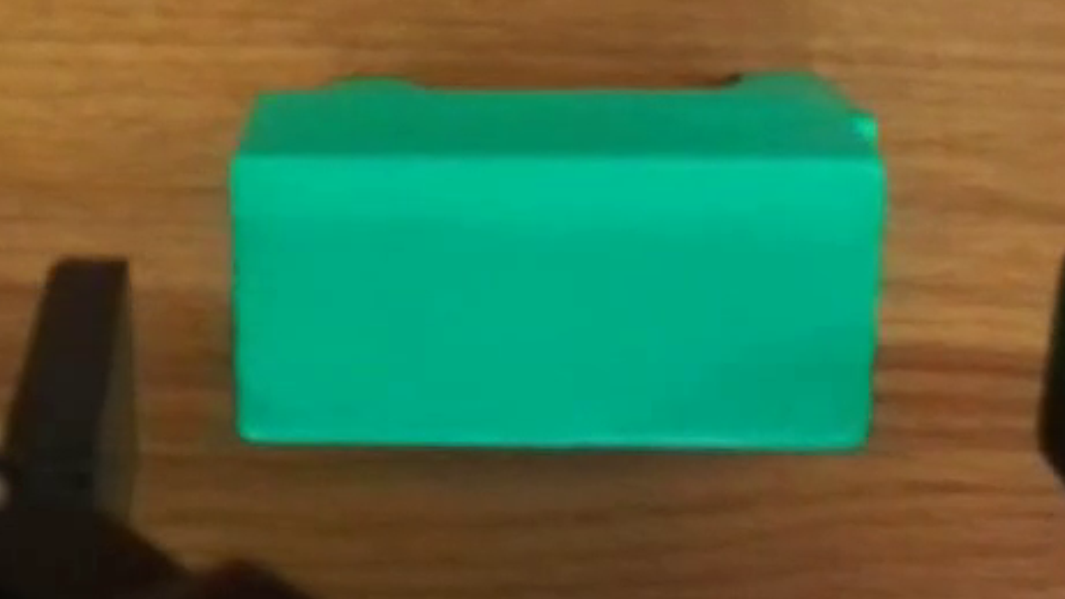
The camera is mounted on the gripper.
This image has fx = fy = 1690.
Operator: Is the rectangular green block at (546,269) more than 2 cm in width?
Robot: yes
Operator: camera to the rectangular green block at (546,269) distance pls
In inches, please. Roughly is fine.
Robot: 7 in
